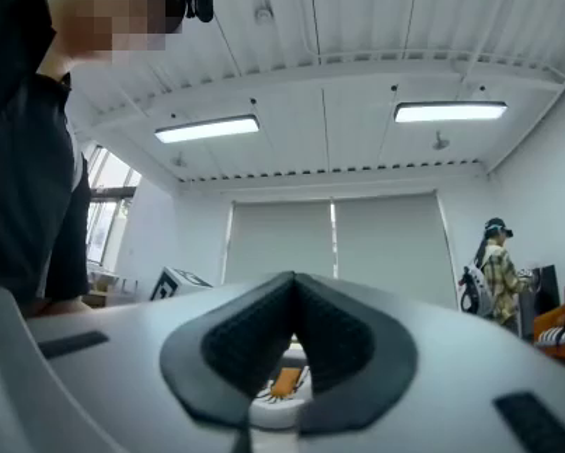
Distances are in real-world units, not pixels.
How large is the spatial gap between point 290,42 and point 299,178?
218.0 cm

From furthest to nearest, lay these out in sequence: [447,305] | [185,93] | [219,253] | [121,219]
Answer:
[121,219]
[219,253]
[447,305]
[185,93]

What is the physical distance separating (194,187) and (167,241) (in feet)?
3.62

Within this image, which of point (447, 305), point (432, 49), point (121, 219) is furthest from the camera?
point (121, 219)

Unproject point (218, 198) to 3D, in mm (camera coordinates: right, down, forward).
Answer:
(-1154, -470, 3726)

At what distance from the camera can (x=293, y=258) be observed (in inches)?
129.52

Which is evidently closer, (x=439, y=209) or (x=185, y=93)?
(x=185, y=93)

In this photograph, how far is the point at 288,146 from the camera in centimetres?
259.5

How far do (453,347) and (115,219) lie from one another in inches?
236.39

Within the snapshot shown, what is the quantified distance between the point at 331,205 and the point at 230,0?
294.3cm

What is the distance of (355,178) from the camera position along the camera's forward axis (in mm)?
3074

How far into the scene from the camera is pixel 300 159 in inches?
113.06

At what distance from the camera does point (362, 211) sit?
3.19 metres

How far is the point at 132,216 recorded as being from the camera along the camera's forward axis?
4.07 m

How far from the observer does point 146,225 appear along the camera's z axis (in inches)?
154.27

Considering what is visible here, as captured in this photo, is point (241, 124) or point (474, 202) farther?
point (474, 202)

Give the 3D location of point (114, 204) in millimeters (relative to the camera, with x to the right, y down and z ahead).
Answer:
(-4181, -337, 4614)

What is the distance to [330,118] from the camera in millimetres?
2035

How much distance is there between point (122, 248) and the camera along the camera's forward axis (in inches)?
154.25

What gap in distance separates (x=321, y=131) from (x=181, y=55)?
165.7 cm

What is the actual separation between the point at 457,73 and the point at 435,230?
234.7 cm

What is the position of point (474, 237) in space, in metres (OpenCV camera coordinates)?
(2.836, 0.336, 2.525)
